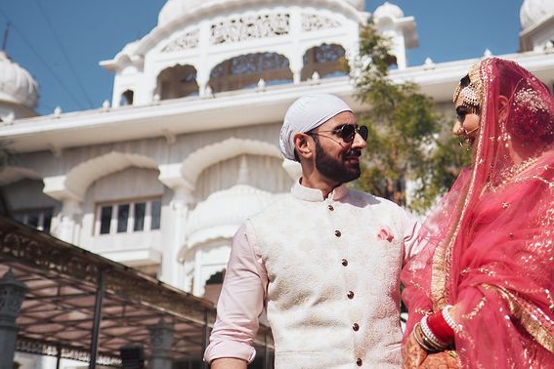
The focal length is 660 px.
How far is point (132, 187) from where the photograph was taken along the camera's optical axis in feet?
62.7

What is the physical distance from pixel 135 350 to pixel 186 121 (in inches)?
415

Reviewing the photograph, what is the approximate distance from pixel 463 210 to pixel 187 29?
62.4 feet

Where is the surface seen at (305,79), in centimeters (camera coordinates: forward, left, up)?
(2057, -90, 331)

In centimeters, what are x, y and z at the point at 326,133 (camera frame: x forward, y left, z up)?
(205, -16, 16)

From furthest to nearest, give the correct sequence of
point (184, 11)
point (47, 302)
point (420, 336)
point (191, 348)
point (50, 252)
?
point (184, 11) → point (191, 348) → point (47, 302) → point (50, 252) → point (420, 336)

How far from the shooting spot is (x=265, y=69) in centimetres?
2030

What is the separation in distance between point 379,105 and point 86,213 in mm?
11302

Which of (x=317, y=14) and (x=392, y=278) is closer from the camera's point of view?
(x=392, y=278)

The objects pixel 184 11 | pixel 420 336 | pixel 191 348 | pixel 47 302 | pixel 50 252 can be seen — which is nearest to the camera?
pixel 420 336

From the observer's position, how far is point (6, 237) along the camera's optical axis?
22.5ft

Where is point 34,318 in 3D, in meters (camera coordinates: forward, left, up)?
(11.97, 4.17, -2.31)

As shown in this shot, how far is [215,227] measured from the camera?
16580 millimetres

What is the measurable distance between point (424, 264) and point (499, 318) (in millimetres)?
326

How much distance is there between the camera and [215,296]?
1780cm

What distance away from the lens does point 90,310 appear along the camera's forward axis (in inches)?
444

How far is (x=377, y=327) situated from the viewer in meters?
1.81

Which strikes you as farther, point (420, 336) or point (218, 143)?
point (218, 143)

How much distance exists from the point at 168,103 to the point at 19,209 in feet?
19.5

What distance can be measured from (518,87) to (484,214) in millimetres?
455

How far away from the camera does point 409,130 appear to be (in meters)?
10.2

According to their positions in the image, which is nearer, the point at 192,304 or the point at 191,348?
the point at 192,304

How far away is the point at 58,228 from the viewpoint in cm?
1893
